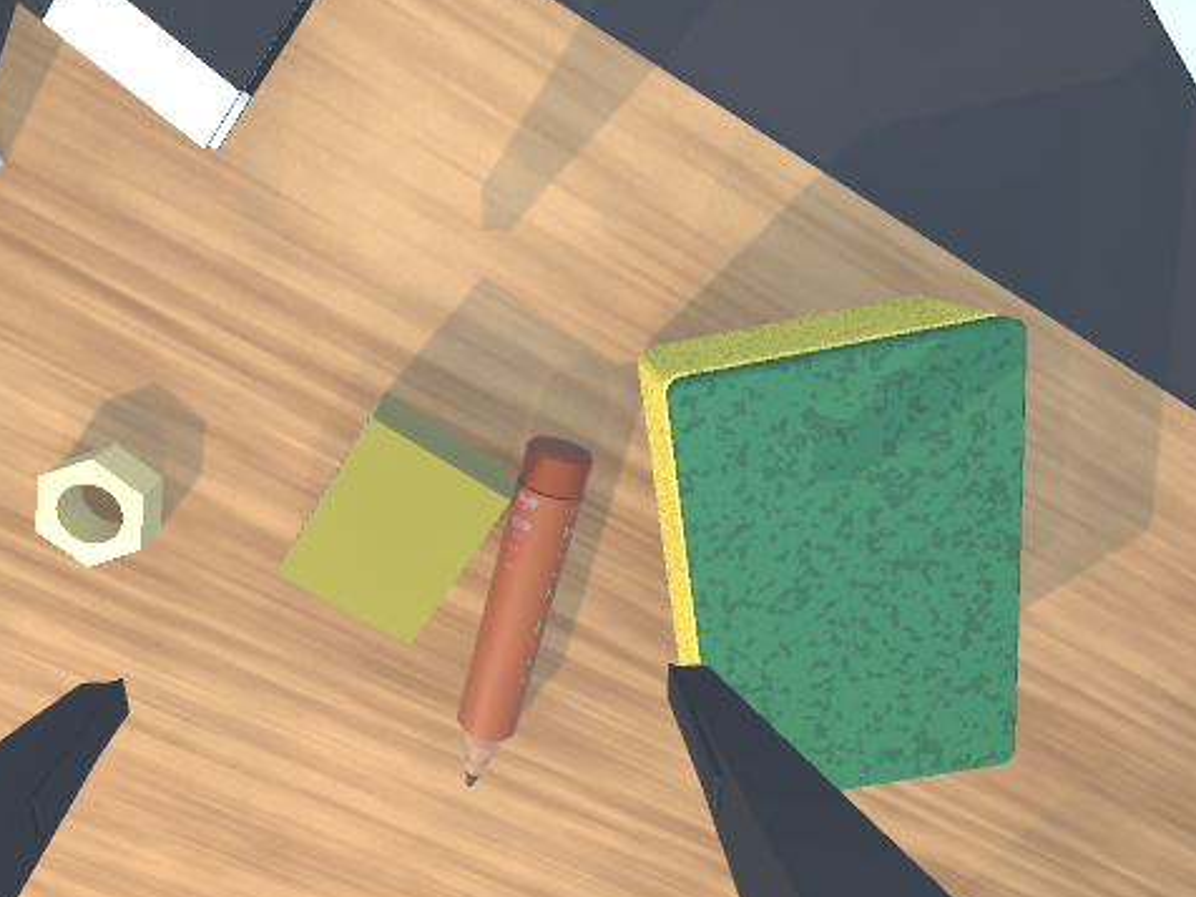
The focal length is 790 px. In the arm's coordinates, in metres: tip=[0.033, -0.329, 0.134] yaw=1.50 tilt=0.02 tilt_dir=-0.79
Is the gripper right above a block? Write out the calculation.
Block: pixel (398, 521)
Spot straight below the gripper: (418, 580)
Error right in the picture: about -0.004 m
Error up in the picture: about 0.016 m
Picture right, in the arm's axes = (cos(yaw), sin(yaw)) = (cos(1.50), sin(1.50)) = (0.071, 0.997)
Picture up, in the arm's axes = (-sin(yaw), cos(yaw)) = (-0.997, 0.071)
Move = error right * picture right + error up * picture up = -0.004 * (0.071, 0.997) + 0.016 * (-0.997, 0.071) = (-0.016, -0.003) m
New position = tip + move = (0.033, -0.329) + (-0.016, -0.003) = (0.017, -0.332) m
Length of the move = sqrt((-0.016)^2 + (-0.003)^2) = 0.016 m
Lined up (within 0.02 m)? 0.016 < 0.02, so yes
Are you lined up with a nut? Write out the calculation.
Nut: pixel (84, 523)
Spot straight below the gripper: (418, 580)
Error right in the picture: about -0.089 m
Error up in the picture: about 0.009 m
Picture right, in the arm's axes = (cos(yaw), sin(yaw)) = (cos(1.50), sin(1.50)) = (0.071, 0.997)
Picture up, in the arm's axes = (-sin(yaw), cos(yaw)) = (-0.997, 0.071)
Move = error right * picture right + error up * picture up = -0.089 * (0.071, 0.997) + 0.009 * (-0.997, 0.071) = (-0.015, -0.088) m
New position = tip + move = (0.033, -0.329) + (-0.015, -0.088) = (0.018, -0.417) m
Length of the move = sqrt((-0.015)^2 + (-0.088)^2) = 0.089 m
Lined up (within 0.02 m)? 0.089 >= 0.02, so no
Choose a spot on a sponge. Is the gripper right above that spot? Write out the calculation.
Sponge: pixel (850, 528)
Spot straight below the gripper: (418, 580)
Error right in the picture: about 0.097 m
Error up in the picture: about 0.019 m
Picture right, in the arm's axes = (cos(yaw), sin(yaw)) = (cos(1.50), sin(1.50)) = (0.071, 0.997)
Picture up, in the arm's axes = (-sin(yaw), cos(yaw)) = (-0.997, 0.071)
Move = error right * picture right + error up * picture up = 0.097 * (0.071, 0.997) + 0.019 * (-0.997, 0.071) = (-0.012, 0.098) m
New position = tip + move = (0.033, -0.329) + (-0.012, 0.098) = (0.021, -0.231) m
Length of the move = sqrt((-0.012)^2 + 0.098^2) = 0.099 m
Lined up (within 0.02 m)? 0.099 >= 0.02, so no
